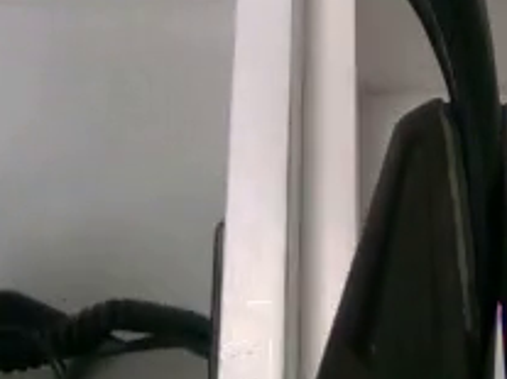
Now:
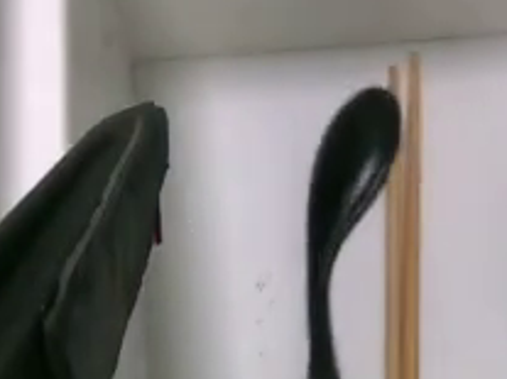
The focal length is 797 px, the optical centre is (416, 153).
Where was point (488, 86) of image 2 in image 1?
out of view
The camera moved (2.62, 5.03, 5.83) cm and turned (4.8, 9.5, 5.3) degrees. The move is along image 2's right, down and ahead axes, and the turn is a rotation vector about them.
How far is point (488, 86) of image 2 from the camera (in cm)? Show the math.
Match in image 1: out of view, so can't triangulate
Depth ≈ 37.0 cm
